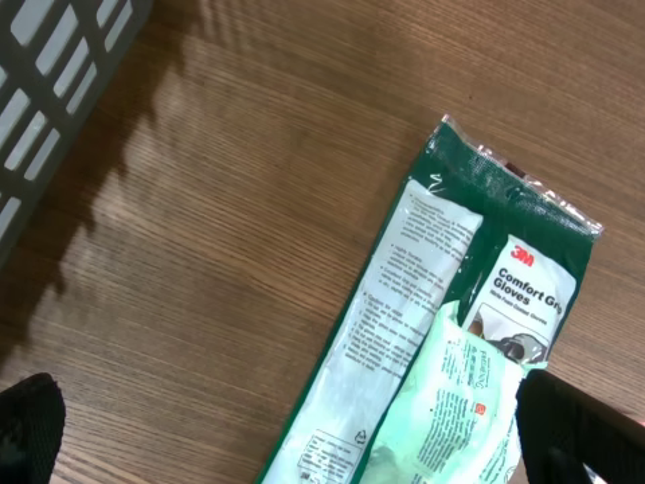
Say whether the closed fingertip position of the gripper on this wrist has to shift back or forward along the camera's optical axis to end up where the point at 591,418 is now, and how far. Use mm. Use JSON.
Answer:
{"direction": "back", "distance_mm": 19}

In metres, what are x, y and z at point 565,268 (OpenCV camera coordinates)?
(0.155, 0.017, 0.291)

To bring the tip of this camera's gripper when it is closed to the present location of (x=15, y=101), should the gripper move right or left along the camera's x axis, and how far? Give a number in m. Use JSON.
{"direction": "left", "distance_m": 0.103}

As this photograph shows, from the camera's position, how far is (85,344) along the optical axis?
0.768ft

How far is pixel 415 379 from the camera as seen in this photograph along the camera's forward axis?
256 mm

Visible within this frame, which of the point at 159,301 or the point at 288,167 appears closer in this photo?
the point at 159,301

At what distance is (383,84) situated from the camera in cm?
28.8

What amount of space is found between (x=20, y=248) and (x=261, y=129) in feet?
0.51

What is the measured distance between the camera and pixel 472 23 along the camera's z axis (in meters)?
0.31

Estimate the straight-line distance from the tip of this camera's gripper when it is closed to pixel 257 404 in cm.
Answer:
17.0

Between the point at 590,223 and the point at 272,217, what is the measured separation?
0.706 feet

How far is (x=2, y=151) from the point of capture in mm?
156

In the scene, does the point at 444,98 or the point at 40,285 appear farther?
the point at 444,98

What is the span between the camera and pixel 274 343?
0.26m

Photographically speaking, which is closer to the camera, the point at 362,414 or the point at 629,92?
the point at 362,414

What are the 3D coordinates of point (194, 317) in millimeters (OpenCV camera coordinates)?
(-75, 44, 248)

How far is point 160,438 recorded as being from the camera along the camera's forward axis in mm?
238

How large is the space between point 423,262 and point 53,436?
0.707 ft

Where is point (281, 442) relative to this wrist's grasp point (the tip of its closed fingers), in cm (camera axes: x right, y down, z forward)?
(-1.5, 7.6, 14.3)

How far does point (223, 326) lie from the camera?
0.824 ft

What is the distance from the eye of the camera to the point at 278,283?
0.854 feet

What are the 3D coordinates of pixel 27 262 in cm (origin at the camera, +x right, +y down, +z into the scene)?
(-16.6, 1.2, 23.2)

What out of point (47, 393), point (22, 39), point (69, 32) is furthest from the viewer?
point (69, 32)

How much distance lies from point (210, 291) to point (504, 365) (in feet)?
0.60

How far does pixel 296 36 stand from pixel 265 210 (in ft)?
0.38

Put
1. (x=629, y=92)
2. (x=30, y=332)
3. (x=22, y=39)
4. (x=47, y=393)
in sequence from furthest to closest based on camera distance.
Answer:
1. (x=629, y=92)
2. (x=30, y=332)
3. (x=22, y=39)
4. (x=47, y=393)

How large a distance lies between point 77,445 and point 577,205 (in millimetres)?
347
